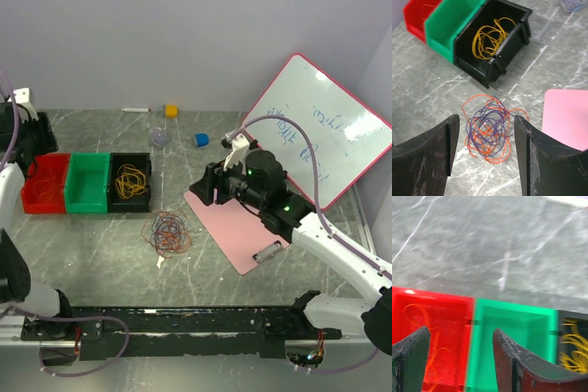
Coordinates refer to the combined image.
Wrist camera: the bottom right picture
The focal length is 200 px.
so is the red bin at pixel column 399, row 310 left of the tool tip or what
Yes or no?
Yes
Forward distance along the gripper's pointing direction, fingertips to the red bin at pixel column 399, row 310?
Approx. 10.0 centimeters
